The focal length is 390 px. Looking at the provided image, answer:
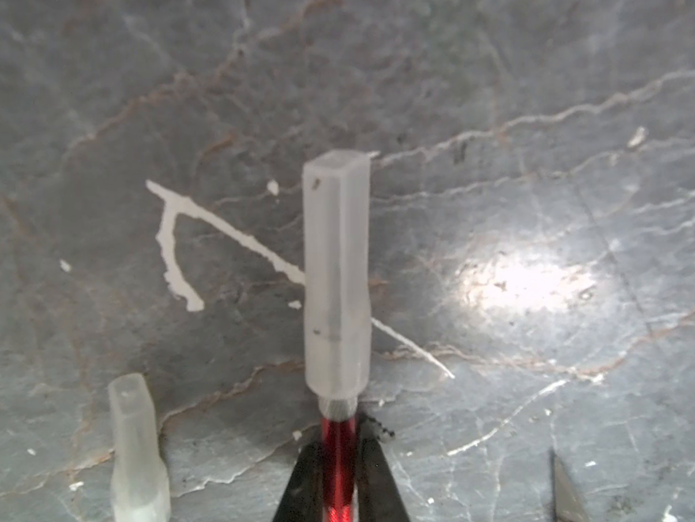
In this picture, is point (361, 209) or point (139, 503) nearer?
point (361, 209)

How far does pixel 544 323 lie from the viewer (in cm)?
7.8

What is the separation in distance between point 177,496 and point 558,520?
0.329ft

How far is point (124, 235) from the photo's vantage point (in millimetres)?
70

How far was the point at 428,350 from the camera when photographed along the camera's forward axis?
8.1cm

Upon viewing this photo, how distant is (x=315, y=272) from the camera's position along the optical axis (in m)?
0.07

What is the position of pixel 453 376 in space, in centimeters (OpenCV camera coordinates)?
(2.3, 2.3, 8.4)

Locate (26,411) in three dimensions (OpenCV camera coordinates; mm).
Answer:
(-76, 33, 91)

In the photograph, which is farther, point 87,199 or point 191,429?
point 191,429

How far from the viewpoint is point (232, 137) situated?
62 millimetres

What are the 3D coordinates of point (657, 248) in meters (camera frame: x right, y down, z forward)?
(0.056, -0.002, 0.071)

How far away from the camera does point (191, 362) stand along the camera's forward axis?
0.08 m

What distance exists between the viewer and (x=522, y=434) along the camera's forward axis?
3.62 inches

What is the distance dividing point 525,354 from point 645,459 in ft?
0.15

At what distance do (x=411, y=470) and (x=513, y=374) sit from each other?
3.6cm

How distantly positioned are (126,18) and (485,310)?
76 millimetres

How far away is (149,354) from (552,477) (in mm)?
100

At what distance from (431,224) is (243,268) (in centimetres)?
3.6

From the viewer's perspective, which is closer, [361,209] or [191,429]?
[361,209]

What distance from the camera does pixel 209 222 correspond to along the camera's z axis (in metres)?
0.07

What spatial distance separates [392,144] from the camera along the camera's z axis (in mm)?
63
